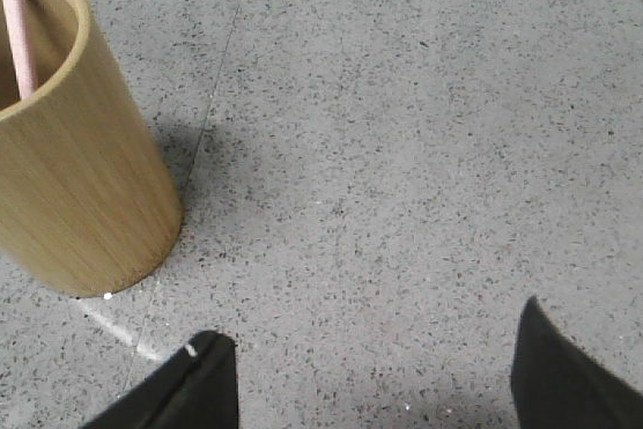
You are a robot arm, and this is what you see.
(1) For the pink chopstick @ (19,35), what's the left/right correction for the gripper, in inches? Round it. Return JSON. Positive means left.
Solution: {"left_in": 5}
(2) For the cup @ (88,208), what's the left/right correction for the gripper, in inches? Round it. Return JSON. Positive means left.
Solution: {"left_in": 4}
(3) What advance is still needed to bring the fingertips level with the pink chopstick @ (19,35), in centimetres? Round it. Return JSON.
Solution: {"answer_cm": 12}
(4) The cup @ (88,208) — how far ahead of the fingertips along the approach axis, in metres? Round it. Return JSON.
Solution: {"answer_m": 0.11}
